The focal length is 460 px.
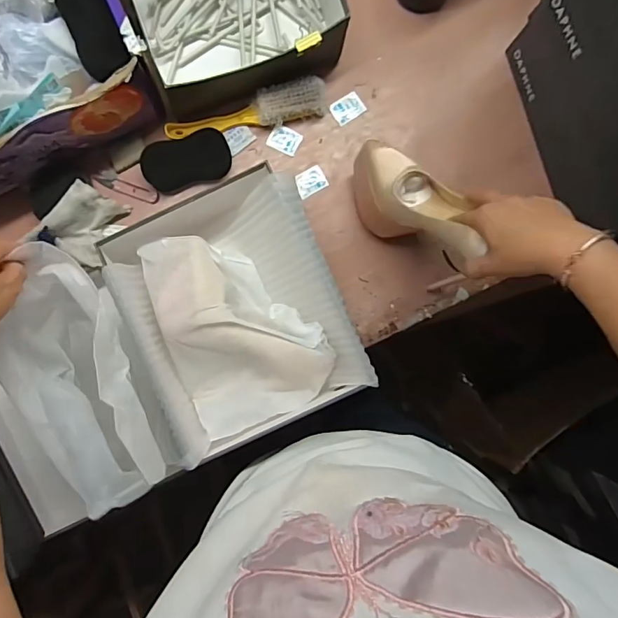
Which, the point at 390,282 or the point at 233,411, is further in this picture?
the point at 390,282

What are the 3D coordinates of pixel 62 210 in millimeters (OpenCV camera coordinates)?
(-351, -141, 592)

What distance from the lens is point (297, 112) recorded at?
0.655 m

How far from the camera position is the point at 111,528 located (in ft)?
3.196

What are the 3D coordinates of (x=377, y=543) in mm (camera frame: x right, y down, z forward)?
(38, 145, 295)

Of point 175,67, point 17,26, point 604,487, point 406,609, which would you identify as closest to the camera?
point 406,609

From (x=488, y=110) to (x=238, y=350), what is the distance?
0.492 metres

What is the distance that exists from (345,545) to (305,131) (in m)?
0.555

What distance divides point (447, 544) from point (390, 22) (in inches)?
27.29

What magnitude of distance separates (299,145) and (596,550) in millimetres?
943

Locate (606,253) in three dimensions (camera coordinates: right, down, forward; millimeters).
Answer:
(227, -44, 411)

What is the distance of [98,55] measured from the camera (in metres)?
0.509

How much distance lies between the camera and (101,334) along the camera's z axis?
39.4cm

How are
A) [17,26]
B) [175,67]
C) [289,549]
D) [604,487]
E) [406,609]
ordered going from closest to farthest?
[406,609]
[289,549]
[17,26]
[175,67]
[604,487]

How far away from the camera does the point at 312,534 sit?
31.3 centimetres

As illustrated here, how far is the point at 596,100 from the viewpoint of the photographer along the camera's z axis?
55.3cm

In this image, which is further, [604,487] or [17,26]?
[604,487]

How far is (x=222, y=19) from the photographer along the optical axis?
66.0cm

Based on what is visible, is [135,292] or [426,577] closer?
[426,577]

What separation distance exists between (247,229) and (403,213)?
0.641 feet

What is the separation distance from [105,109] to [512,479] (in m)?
1.329

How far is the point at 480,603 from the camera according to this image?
241 millimetres

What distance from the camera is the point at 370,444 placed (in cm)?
46.4
